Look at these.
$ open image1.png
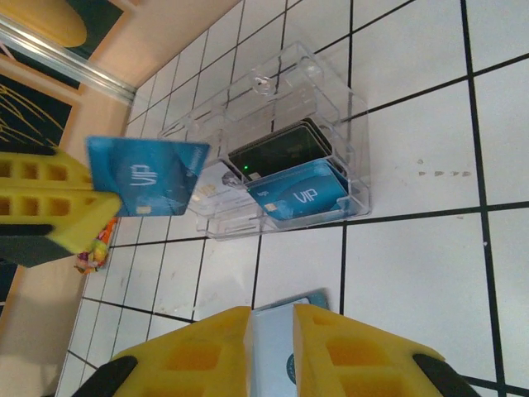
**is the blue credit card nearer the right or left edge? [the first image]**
left

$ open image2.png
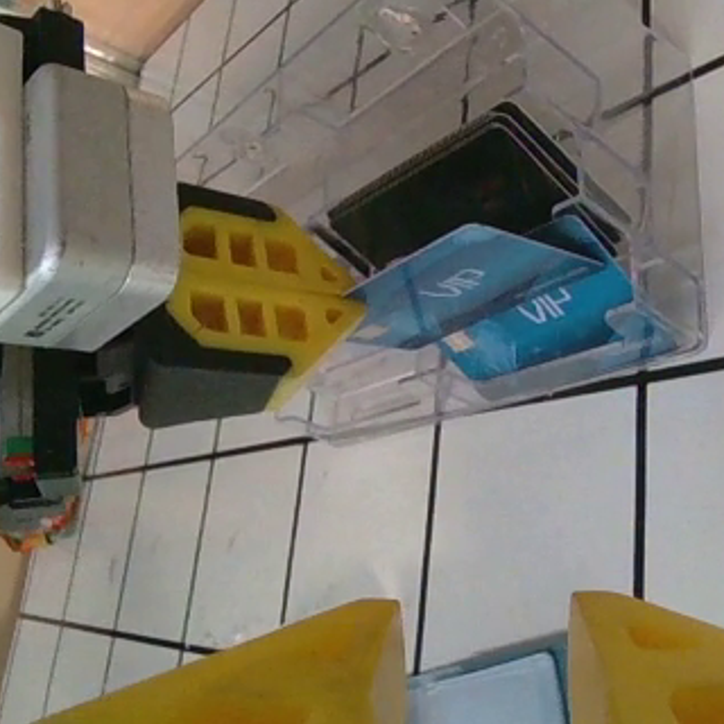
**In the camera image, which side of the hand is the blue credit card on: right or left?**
right

